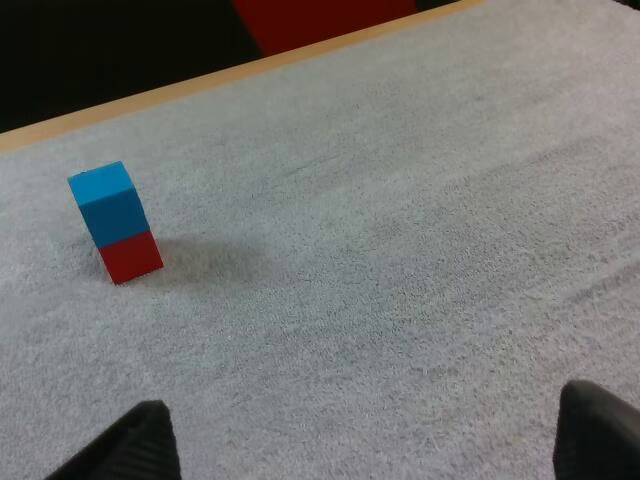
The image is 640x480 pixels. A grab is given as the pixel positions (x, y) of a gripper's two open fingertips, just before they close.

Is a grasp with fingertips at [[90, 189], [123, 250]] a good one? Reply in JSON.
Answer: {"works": true}

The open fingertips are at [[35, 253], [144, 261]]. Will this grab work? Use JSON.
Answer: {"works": false, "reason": "misses"}

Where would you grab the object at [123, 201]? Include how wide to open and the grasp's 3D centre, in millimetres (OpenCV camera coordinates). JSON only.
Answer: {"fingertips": [[72, 230], [154, 201]], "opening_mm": 61, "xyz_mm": [-162, -26, 453]}

